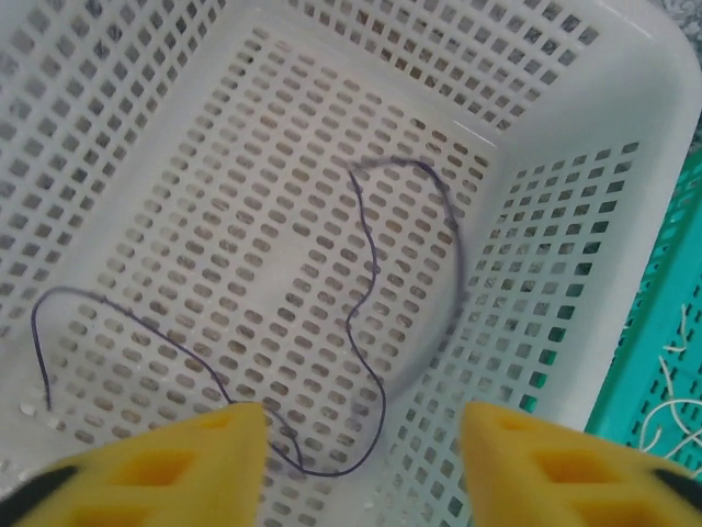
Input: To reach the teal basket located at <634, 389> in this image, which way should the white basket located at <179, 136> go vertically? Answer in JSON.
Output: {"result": "down"}
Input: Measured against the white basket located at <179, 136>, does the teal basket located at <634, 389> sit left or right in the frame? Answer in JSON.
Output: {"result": "right"}
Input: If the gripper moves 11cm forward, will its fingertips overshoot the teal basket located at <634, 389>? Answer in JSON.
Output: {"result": true}
